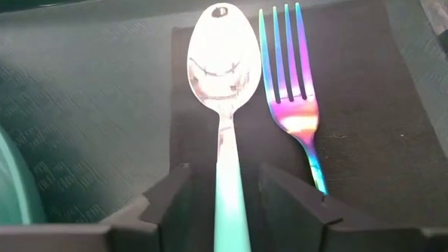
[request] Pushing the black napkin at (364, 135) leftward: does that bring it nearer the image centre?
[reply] yes
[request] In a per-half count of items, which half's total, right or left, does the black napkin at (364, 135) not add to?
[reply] left
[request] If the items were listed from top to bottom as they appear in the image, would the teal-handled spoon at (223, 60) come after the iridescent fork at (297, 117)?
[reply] no
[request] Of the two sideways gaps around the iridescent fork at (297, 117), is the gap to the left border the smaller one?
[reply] no
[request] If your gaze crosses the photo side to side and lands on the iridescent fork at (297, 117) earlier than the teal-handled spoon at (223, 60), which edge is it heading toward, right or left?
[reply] left
